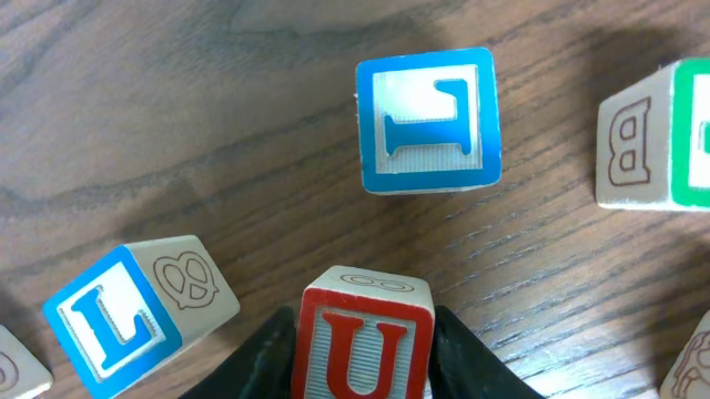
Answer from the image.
Which one is more in the foreground, pixel column 134, row 357 or pixel column 364, row 40? -> pixel column 134, row 357
What is the depth value of pixel column 606, row 208 in metres? Number only. -> 0.101
Looking at this photo, what's the depth of pixel column 36, row 70 in metres? Number only. -> 0.129
What distance separates pixel column 535, row 106 from the camera in metres? Number only. -> 0.104
Estimate depth: pixel column 364, row 329. Give it in metres. Number only. -> 0.078
Using depth, how far is pixel column 639, row 268 from pixel column 535, row 106 in metres? Number only. -> 0.054
What's the camera's distance to pixel column 639, row 268 in metres? Number only. -> 0.099
